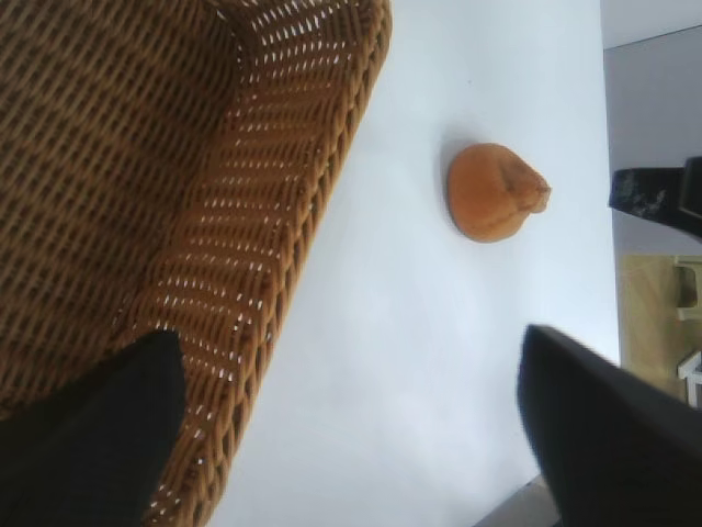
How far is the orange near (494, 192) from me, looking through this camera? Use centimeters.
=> 44.7
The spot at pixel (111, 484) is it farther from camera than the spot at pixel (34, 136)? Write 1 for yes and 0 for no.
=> 0
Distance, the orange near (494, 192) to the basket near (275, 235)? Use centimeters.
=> 25.1
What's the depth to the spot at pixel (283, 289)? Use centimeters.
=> 23.6
